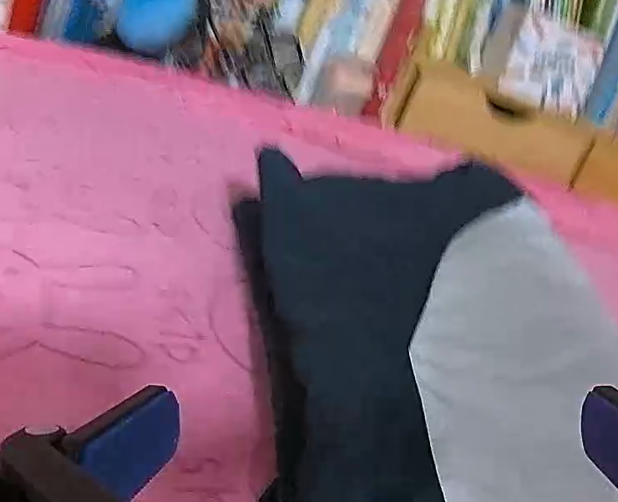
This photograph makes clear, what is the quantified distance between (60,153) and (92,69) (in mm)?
160

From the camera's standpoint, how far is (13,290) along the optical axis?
25.6cm

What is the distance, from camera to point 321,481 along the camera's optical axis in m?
0.20

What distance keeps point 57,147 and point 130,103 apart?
0.11 metres

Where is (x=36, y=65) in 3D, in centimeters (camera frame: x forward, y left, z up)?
(46.1, 22.6, 14.8)

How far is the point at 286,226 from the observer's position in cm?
32.7

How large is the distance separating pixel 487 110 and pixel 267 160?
1.114 feet

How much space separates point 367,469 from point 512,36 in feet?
1.73

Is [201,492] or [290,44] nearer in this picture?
[201,492]

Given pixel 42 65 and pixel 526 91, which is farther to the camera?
pixel 526 91

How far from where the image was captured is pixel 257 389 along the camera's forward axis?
26.1 centimetres

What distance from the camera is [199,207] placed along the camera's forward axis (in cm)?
37.2

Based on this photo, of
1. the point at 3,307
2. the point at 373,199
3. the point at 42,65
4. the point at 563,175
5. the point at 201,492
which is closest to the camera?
the point at 201,492

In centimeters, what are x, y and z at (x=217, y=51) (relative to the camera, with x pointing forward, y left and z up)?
(57.3, 9.0, 18.9)

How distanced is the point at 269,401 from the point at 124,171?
190 millimetres

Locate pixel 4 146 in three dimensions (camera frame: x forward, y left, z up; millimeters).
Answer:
(349, 189, 63)

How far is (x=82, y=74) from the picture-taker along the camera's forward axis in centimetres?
47.7

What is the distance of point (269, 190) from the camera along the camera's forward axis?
35.0 centimetres

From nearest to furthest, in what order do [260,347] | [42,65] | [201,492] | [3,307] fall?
[201,492] → [3,307] → [260,347] → [42,65]

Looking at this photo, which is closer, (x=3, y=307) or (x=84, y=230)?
(x=3, y=307)

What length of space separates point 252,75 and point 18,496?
553 millimetres

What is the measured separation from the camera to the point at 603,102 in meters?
0.67

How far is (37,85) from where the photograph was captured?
434 mm
